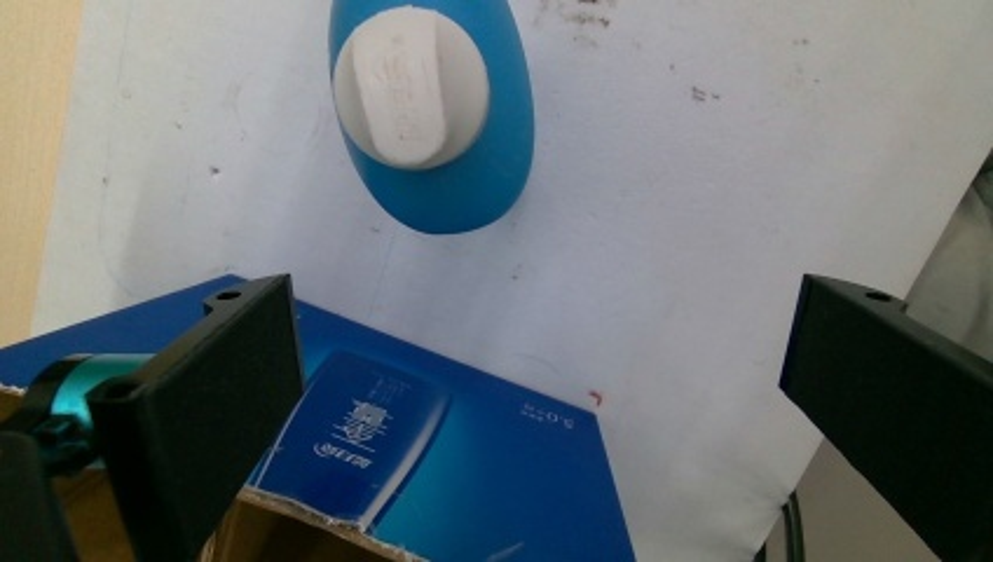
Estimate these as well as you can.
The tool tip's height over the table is 19 cm.
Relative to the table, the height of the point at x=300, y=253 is 0 cm.
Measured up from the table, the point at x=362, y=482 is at 14 cm.
